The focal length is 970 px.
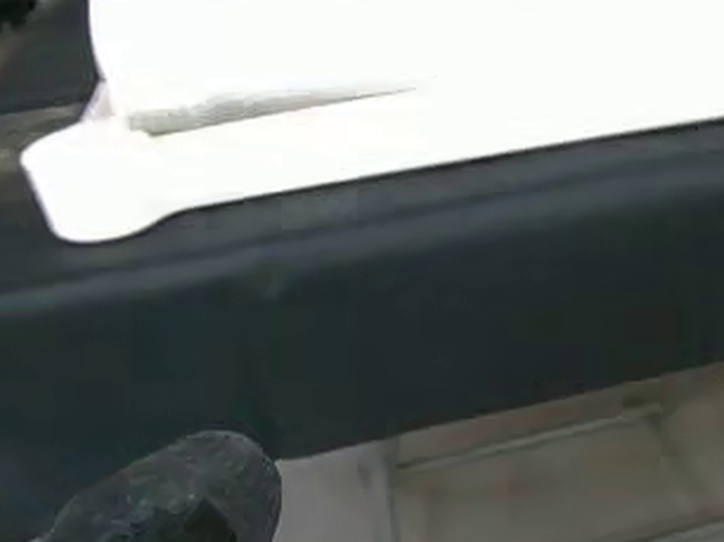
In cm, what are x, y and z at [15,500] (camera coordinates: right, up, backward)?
(-13.6, -9.2, -40.4)

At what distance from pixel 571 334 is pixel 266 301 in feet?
0.423

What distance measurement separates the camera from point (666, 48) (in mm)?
409

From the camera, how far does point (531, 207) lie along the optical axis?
0.400m

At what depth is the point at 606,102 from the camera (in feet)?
1.323

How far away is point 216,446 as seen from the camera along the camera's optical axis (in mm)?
95

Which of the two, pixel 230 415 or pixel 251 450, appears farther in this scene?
pixel 230 415

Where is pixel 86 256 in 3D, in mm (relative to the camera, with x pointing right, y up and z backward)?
(-106, 5, -402)

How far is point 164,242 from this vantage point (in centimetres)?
40.3

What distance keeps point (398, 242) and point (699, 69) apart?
0.148 metres

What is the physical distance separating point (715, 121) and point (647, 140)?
3.4 cm

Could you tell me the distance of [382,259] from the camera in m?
0.396

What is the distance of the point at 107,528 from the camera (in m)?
0.077

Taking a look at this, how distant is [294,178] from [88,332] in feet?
0.331

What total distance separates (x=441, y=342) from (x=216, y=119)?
0.132 meters

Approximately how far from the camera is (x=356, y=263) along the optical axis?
1.300 ft

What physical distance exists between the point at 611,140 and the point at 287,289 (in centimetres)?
15.4

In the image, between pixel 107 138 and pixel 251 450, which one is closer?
pixel 251 450

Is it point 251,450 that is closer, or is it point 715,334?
point 251,450

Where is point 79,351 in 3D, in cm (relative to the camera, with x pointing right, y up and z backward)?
(-10.6, -3.2, -39.0)

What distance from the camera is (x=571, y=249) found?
0.397m
